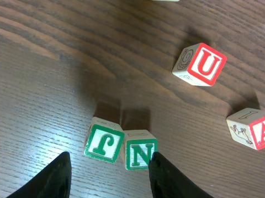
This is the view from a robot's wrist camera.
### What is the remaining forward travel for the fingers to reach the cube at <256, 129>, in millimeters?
The forward distance from the fingertips along the tool axis to the cube at <256, 129> is 72mm.

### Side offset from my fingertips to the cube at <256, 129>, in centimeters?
The off-center distance of the cube at <256, 129> from the gripper centerline is 14.4cm to the right.

